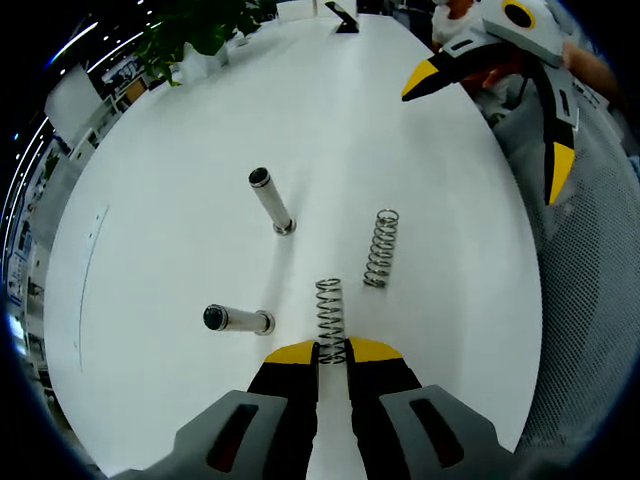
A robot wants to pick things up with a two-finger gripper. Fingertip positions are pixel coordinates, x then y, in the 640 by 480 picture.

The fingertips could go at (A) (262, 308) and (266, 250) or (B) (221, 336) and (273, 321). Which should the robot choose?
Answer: B

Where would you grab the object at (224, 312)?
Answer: [[243, 351], [246, 292]]

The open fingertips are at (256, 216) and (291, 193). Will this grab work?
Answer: Yes

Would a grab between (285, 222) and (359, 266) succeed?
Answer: No

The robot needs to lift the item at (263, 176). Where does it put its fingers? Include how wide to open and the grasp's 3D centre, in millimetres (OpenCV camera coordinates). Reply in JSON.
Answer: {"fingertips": [[251, 218], [296, 192]], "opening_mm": 35, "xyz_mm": [-36, -24, 134]}

